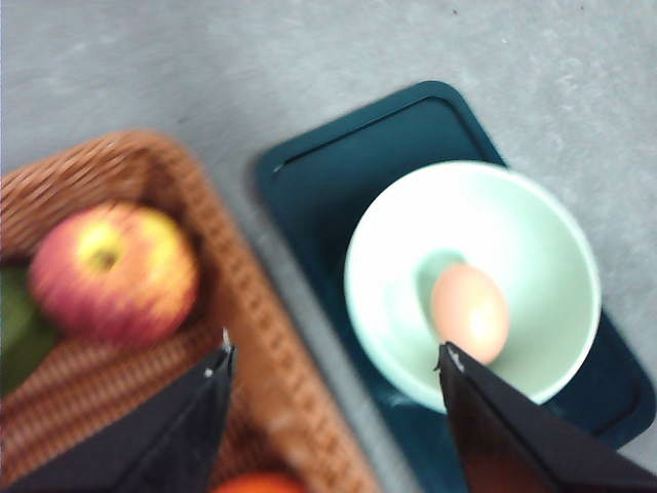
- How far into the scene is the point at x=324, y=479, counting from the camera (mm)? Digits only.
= 220
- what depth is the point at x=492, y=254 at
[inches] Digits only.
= 12.2
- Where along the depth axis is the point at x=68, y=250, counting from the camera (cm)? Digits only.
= 21.4
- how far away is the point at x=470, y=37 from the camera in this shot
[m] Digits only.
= 0.370
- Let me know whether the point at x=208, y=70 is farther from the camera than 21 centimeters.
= yes
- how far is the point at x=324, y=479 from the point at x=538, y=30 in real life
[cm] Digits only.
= 36.6
